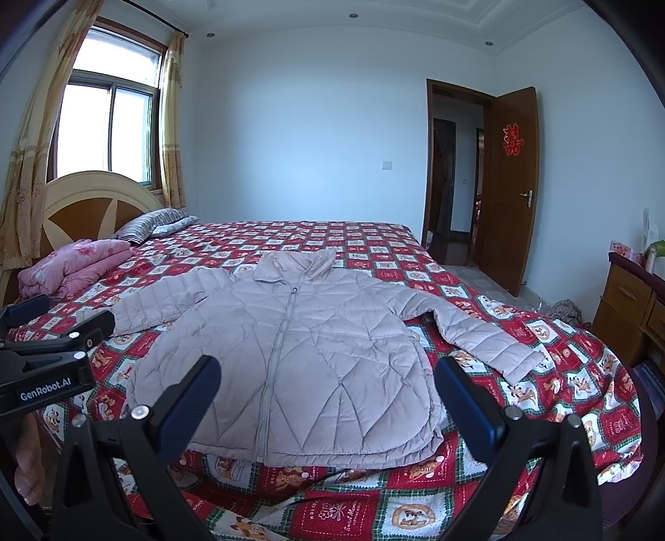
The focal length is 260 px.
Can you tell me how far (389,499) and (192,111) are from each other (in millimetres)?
3139

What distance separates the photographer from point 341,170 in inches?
94.17

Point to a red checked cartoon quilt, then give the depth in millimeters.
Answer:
(521, 333), 450 millimeters

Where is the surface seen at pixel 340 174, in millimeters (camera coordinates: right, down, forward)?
(77, -943, 2404)

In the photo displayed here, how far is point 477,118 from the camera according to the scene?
10.943 feet

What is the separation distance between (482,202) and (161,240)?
3110 mm

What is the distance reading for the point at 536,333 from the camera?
44.6 cm

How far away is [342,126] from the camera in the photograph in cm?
222.8

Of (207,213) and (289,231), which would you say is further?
(207,213)

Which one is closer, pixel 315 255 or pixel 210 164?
pixel 315 255

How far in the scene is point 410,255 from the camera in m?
1.027

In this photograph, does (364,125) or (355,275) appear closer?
(355,275)

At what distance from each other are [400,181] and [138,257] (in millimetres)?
2303

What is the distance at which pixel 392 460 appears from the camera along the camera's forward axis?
245 millimetres

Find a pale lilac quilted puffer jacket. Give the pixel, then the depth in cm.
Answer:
(304, 354), 40.1 cm

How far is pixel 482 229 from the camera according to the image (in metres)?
2.603

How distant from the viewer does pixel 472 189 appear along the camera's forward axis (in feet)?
12.533

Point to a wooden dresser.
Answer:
[633,305]

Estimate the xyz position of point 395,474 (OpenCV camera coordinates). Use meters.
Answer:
(0.080, 0.246, 0.232)

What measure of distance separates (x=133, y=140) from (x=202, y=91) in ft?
3.500

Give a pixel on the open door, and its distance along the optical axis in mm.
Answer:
(512,186), 1934 mm
